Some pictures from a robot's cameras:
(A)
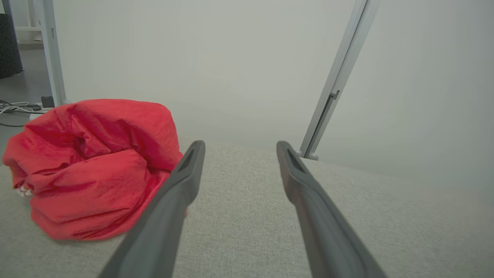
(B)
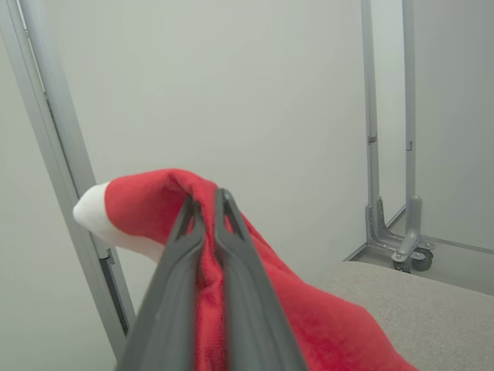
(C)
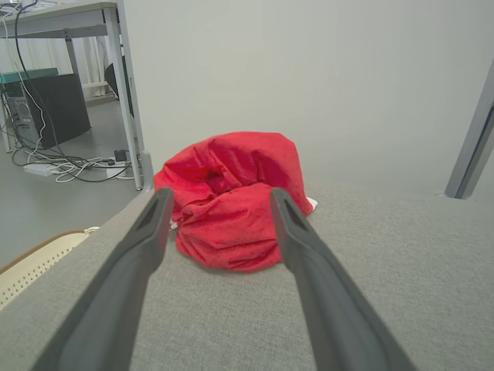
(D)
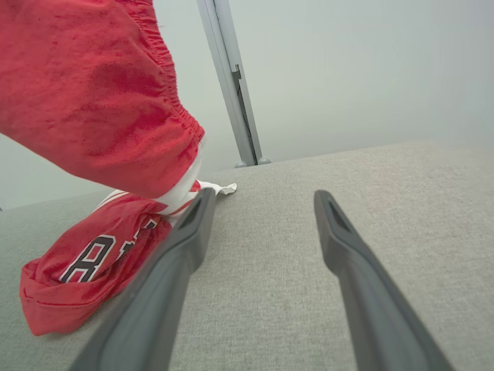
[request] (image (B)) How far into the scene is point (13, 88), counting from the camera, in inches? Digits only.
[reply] 14.6
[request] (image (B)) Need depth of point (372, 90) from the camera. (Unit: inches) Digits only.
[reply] 38.0
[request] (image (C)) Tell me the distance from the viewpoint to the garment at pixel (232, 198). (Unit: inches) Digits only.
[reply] 10.0
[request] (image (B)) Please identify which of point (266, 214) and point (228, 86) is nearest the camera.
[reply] point (228, 86)
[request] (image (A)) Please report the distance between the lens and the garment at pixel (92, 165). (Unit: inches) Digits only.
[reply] 7.5
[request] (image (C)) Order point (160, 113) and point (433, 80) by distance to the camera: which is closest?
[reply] point (433, 80)
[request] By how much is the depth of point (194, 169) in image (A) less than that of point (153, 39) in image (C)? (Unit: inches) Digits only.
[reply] 25.7
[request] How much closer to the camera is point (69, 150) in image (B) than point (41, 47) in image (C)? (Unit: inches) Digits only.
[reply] 69.8
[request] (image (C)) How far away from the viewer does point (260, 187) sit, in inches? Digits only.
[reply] 11.4
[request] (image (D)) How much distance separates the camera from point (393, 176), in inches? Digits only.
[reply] 11.9
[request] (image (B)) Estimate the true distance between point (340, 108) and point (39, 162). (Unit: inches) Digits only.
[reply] 32.6
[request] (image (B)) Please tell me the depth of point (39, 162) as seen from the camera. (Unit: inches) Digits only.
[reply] 15.9
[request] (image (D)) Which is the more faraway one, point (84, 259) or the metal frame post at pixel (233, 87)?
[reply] metal frame post at pixel (233, 87)
